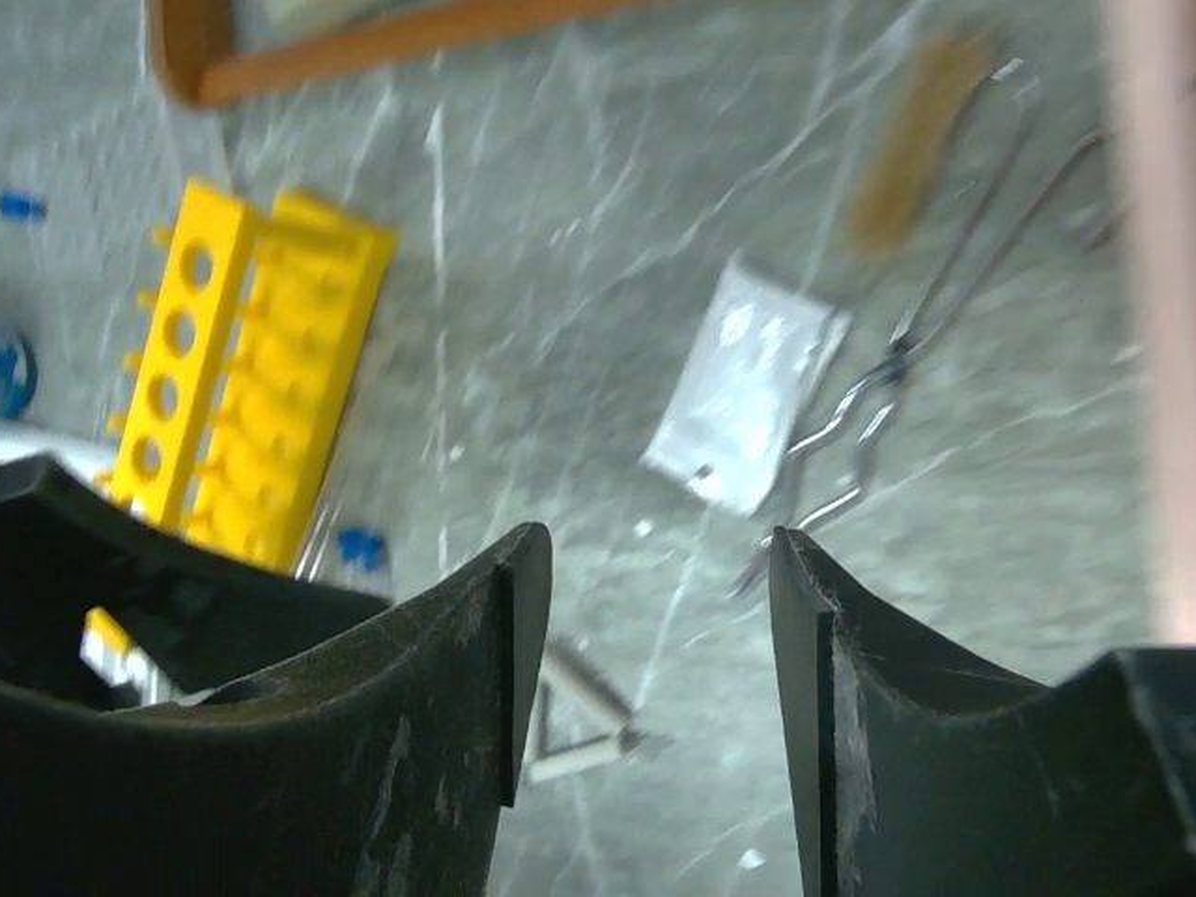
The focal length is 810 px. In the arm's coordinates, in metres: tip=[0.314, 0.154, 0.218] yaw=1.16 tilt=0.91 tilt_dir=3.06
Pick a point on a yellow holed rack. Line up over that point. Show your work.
Yellow holed rack: pixel (243, 363)
Going straight down, the gripper lands at: (869, 478)
Error right in the image ≈ -0.348 m
Error up in the image ≈ 0.057 m
Image right, in the arm's axes = (cos(yaw), sin(yaw)) = (cos(1.16), sin(1.16)) = (0.399, 0.917)
Image up, in the arm's axes = (-sin(yaw), cos(yaw)) = (-0.917, 0.399)
Move = error right × image right + error up × image up = -0.348 × (0.399, 0.917) + 0.057 × (-0.917, 0.399) = (-0.191, -0.296) m
New position = tip + move = (0.314, 0.154) + (-0.191, -0.296) = (0.123, -0.142) m
Distance to move = √((-0.191)² + (-0.296)²) = 0.352 m
Lined up before the move (within 0.02 m)? 0.352 ≥ 0.02, so no
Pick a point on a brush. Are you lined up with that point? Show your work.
Brush: pixel (953, 56)
Going straight down, the gripper lands at: (869, 478)
Error right in the image ≈ 0.033 m
Error up in the image ≈ 0.167 m
Image right, in the arm's axes = (cos(yaw), sin(yaw)) = (cos(1.16), sin(1.16)) = (0.399, 0.917)
Image up, in the arm's axes = (-sin(yaw), cos(yaw)) = (-0.917, 0.399)
Move = error right × image right + error up × image up = 0.033 × (0.399, 0.917) + 0.167 × (-0.917, 0.399) = (-0.140, 0.097) m
New position = tip + move = (0.314, 0.154) + (-0.140, 0.097) = (0.174, 0.251) m
Distance to move = √((-0.140)² + 0.097²) = 0.170 m
Lined up (within 0.02 m)? 0.170 ≥ 0.02, so no
